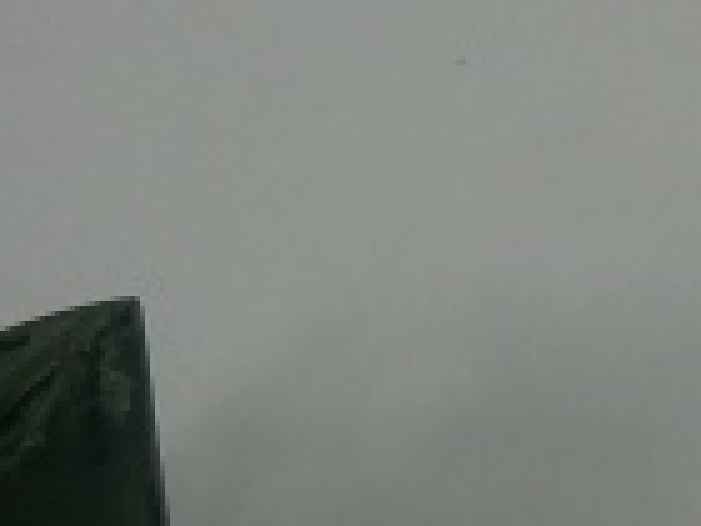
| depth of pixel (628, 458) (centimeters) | 13.4 |
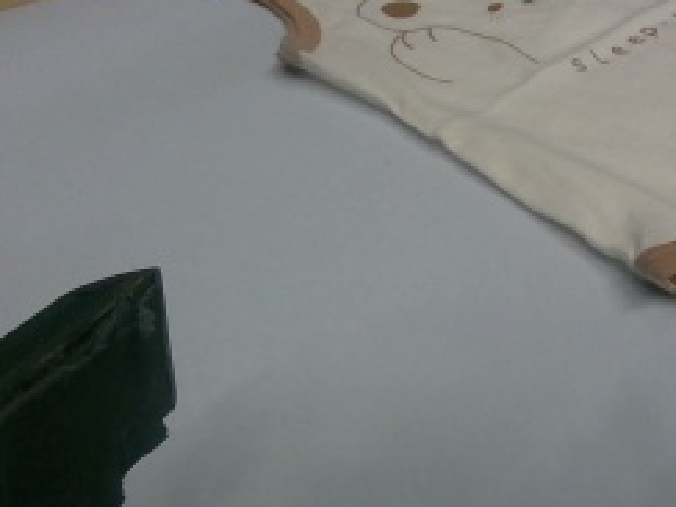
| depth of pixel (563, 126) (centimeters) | 23.4 |
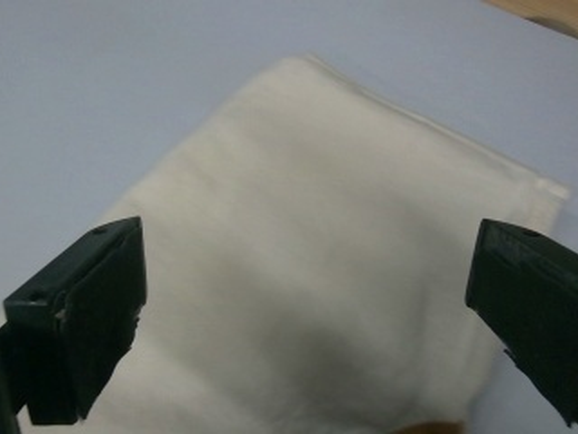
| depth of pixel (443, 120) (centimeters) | 20.3 |
